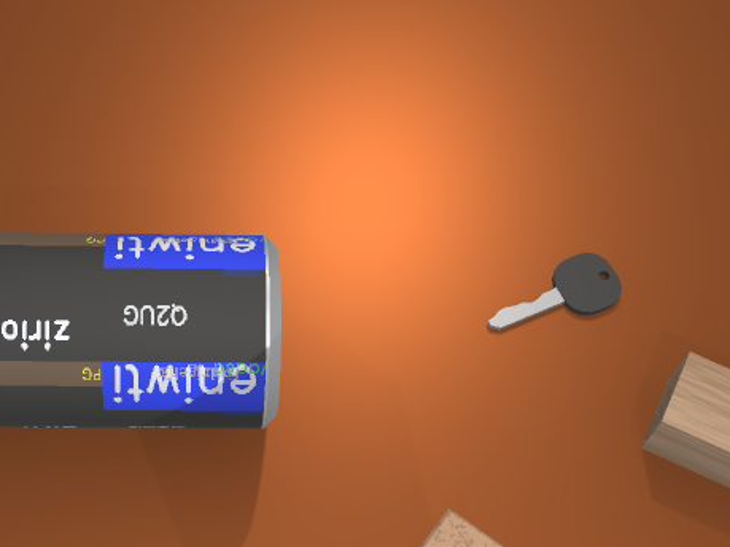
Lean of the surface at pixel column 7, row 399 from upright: 19°
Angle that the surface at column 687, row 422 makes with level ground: 1°
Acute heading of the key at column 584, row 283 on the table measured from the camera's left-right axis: 27°
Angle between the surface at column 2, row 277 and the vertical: 86°
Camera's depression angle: 60°
